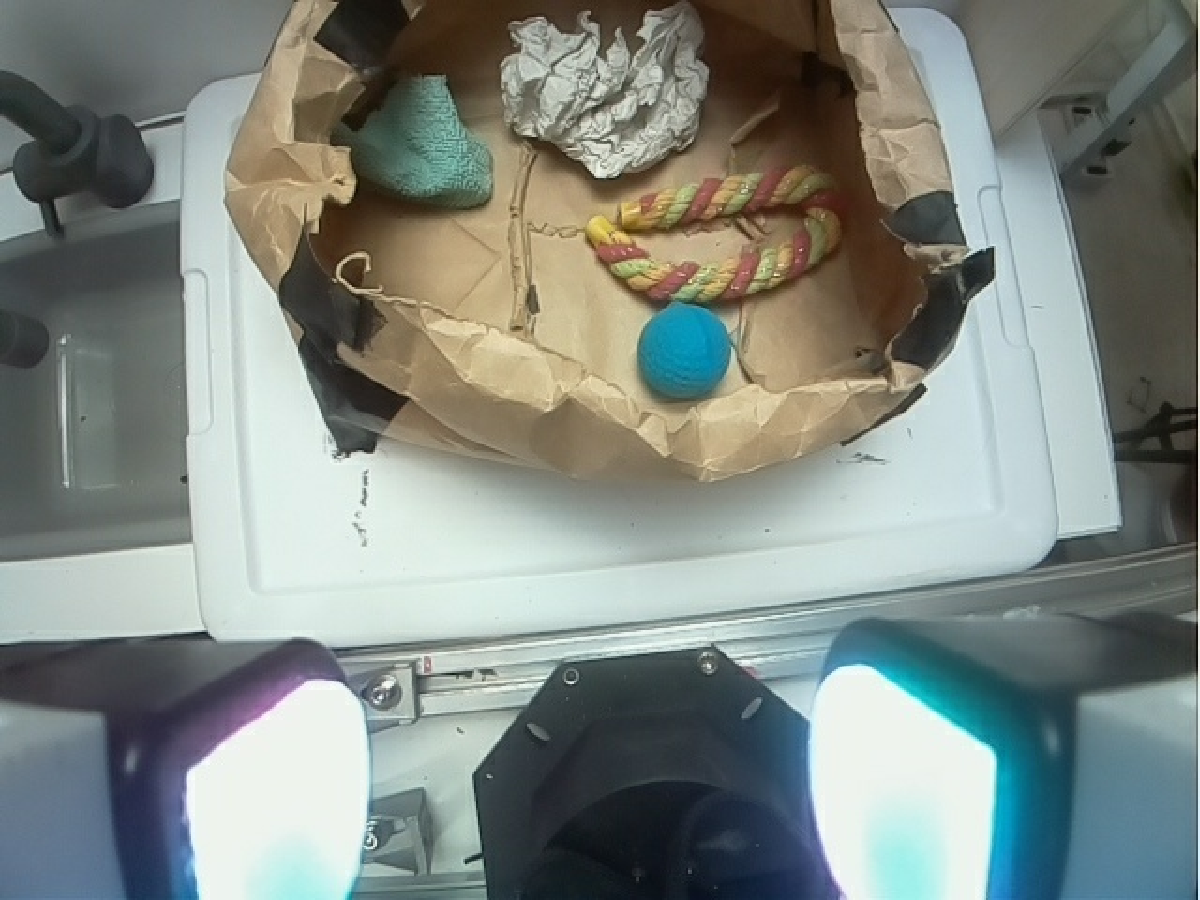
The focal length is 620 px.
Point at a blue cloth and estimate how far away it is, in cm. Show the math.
Position in the image: (415, 149)
Opposite edges: (384, 100), (455, 206)
Span in pixels = sqrt((455 - 384)^2 + (206 - 100)^2) = 128 px
Real span ≈ 5.6 cm
Distance = focal length * real span / span in pixels = 620 * 5.6 / 128 = 27.1 cm
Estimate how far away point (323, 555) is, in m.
0.29
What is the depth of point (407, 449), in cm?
29.4
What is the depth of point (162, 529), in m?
0.31
